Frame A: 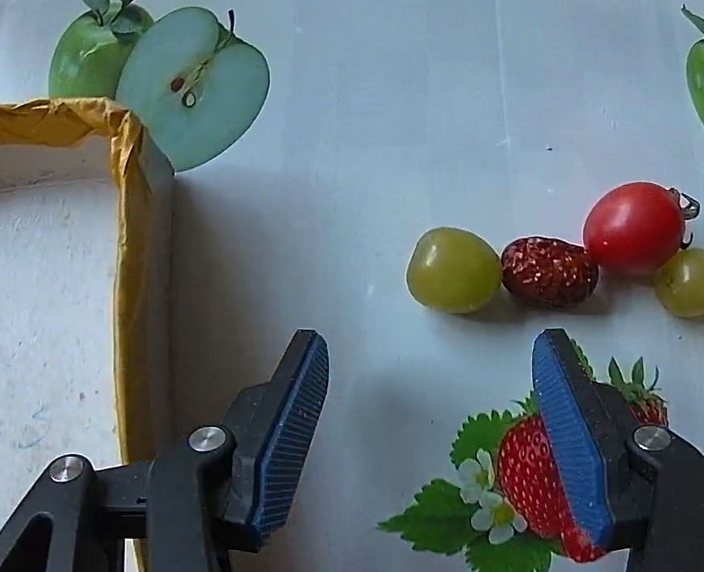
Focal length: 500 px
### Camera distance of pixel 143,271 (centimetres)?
12.0 cm.

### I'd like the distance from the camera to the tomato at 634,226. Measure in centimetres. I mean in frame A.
12.8 cm.

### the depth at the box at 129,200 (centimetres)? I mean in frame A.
11.5 cm.

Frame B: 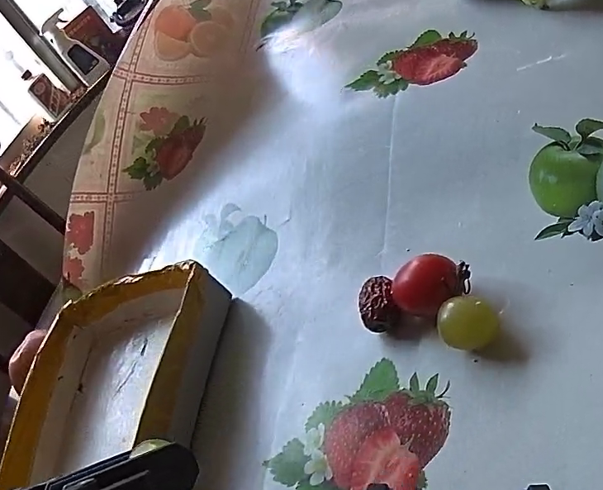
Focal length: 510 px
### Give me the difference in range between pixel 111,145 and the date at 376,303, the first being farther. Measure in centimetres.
24.8 cm.

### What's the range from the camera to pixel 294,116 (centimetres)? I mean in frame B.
39.1 cm.

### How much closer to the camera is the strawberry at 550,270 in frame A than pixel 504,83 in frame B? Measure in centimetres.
15.9 cm.

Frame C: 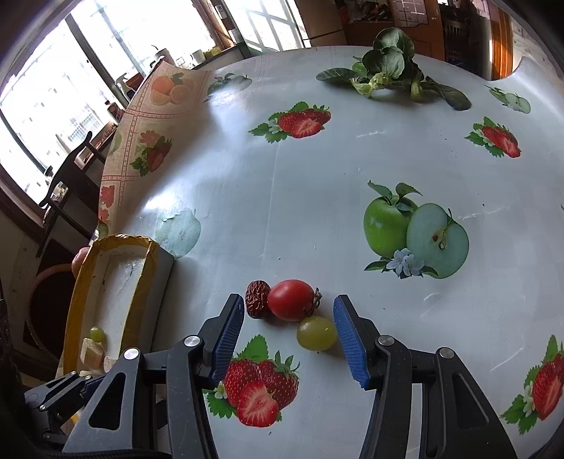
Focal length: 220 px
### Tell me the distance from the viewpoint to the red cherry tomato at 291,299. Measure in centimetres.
13.6 cm.

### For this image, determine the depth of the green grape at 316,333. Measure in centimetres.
12.5 cm.

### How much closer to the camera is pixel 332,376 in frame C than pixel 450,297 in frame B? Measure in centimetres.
9.2 cm.

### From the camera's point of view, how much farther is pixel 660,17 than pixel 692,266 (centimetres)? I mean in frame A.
2.6 cm.

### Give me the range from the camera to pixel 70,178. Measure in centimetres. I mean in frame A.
15.0 cm.

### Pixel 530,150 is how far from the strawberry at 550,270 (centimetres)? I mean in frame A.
4.6 cm.

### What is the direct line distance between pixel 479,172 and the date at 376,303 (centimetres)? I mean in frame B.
9.4 cm.

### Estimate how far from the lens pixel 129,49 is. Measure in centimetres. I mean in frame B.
47.0 cm.

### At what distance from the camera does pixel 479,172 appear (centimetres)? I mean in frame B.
26.3 cm.

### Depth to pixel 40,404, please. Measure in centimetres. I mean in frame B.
37.1 cm.

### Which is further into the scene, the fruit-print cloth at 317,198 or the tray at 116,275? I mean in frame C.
The tray.

